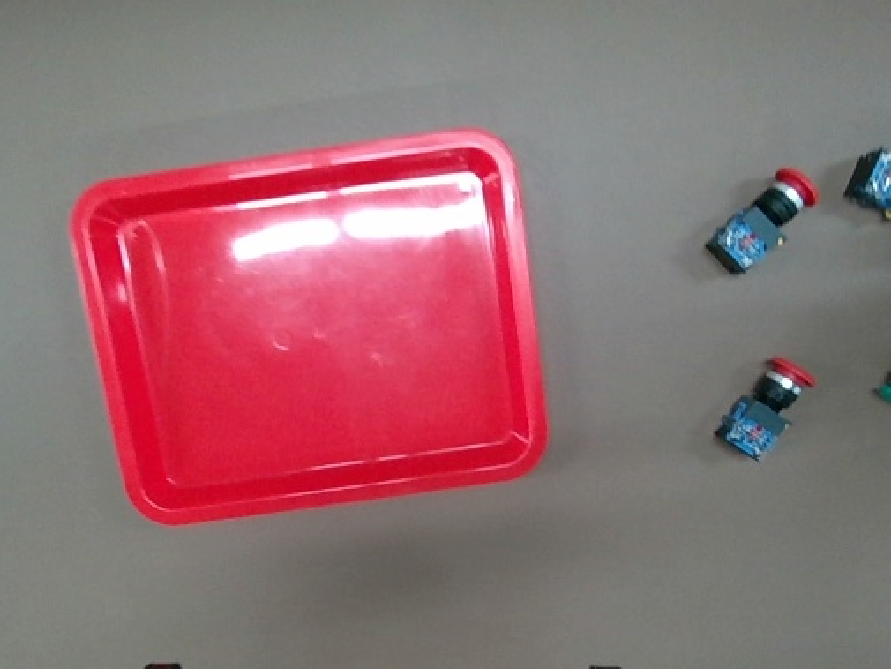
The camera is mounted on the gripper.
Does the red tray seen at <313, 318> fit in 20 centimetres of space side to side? no
